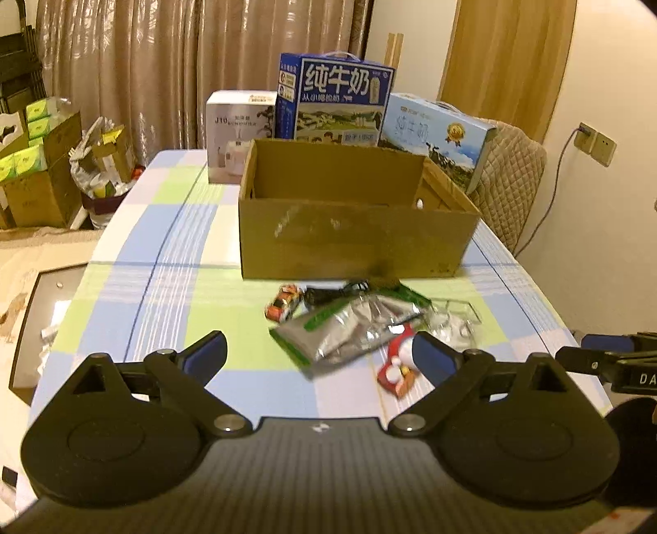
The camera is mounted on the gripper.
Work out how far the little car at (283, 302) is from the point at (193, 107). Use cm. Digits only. 142.4
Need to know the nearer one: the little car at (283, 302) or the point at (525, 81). little car at (283, 302)
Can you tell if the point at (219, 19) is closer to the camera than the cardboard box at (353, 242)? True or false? False.
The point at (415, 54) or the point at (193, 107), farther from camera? point at (193, 107)
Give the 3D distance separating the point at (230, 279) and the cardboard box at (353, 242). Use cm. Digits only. 17.7
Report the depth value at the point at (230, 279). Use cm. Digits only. 41.9
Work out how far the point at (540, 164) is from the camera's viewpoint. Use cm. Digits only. 86.1
